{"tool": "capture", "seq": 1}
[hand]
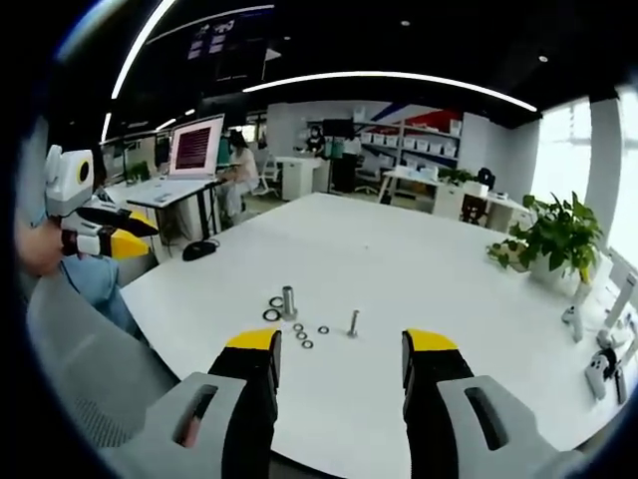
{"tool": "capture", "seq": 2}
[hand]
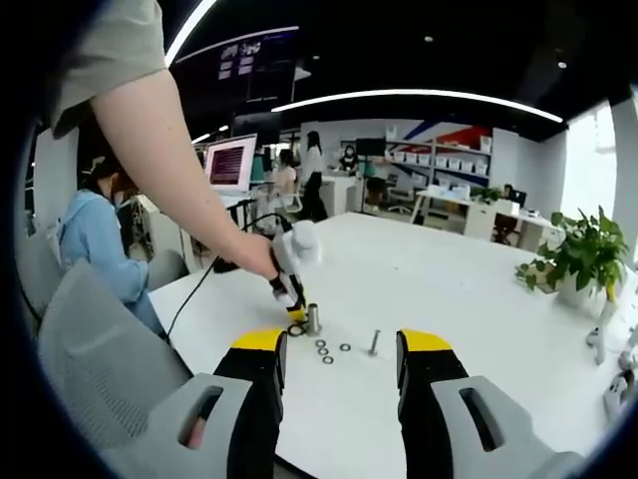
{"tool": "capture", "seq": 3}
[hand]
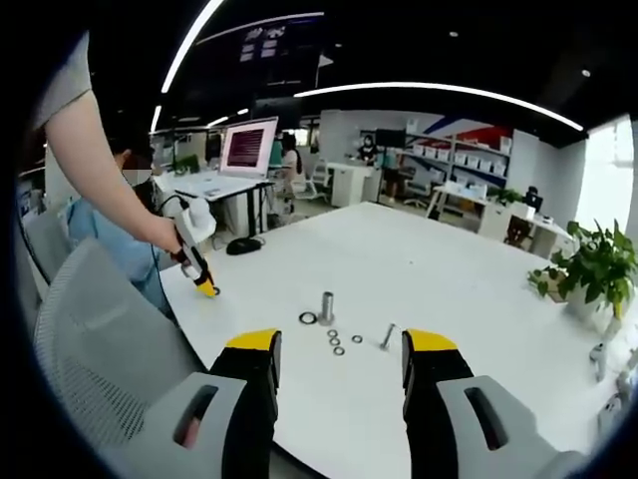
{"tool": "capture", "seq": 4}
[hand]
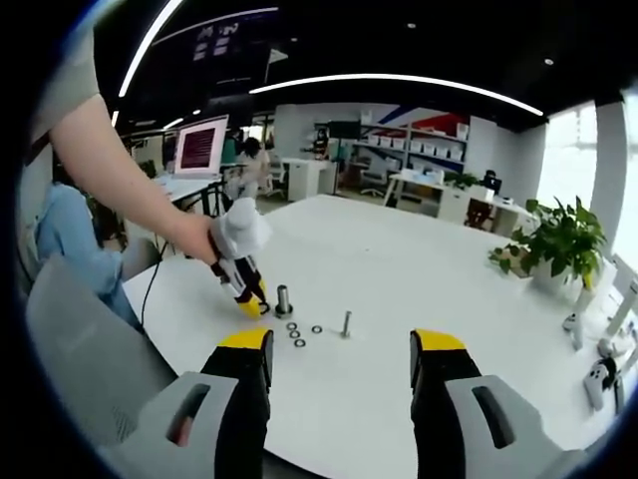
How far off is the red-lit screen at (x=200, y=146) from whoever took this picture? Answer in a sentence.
The estimated depth of the red-lit screen at (x=200, y=146) from the camera is 65.2 cm.

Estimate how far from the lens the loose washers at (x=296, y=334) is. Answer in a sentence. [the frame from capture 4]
The depth of the loose washers at (x=296, y=334) is 33.4 cm.

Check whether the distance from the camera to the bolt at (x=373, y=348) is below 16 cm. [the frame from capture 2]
No

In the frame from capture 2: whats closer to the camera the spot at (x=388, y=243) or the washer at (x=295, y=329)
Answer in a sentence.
Between the spot at (x=388, y=243) and the washer at (x=295, y=329), the one more in the foreground is the washer at (x=295, y=329).

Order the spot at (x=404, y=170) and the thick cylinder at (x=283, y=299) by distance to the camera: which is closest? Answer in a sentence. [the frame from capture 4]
Comparing how far the spot at (x=404, y=170) and the thick cylinder at (x=283, y=299) are from the camera, the nearer is the thick cylinder at (x=283, y=299).

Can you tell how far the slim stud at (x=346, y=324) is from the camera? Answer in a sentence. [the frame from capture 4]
The picture puts the slim stud at (x=346, y=324) at a depth of 32.7 cm.

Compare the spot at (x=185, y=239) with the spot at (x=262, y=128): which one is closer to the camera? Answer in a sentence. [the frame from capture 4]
Of the spot at (x=185, y=239) and the spot at (x=262, y=128), nearest the camera position is the spot at (x=185, y=239).

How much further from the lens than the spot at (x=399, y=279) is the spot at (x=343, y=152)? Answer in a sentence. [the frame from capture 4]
From the viewpoint, the spot at (x=343, y=152) is farther than the spot at (x=399, y=279) by approximately 345.8 cm.

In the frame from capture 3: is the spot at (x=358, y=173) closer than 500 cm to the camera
Yes

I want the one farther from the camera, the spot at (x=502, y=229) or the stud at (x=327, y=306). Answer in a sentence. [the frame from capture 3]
In terms of distance to the camera, between the spot at (x=502, y=229) and the stud at (x=327, y=306) the larger belongs to the spot at (x=502, y=229).

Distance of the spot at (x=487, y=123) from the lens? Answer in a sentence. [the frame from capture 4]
The picture puts the spot at (x=487, y=123) at a depth of 350.1 cm.

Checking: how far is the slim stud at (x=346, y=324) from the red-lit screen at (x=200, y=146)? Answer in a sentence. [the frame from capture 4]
The distance from the slim stud at (x=346, y=324) to the red-lit screen at (x=200, y=146) is 81.6 cm.

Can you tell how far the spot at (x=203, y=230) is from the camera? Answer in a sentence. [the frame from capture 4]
The spot at (x=203, y=230) sits 25.5 cm from the camera.

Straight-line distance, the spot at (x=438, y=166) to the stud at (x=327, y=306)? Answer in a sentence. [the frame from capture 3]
The estimated distance from the stud at (x=327, y=306) to the spot at (x=438, y=166) is 520.1 cm.

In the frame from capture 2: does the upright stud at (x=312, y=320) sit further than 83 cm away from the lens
No

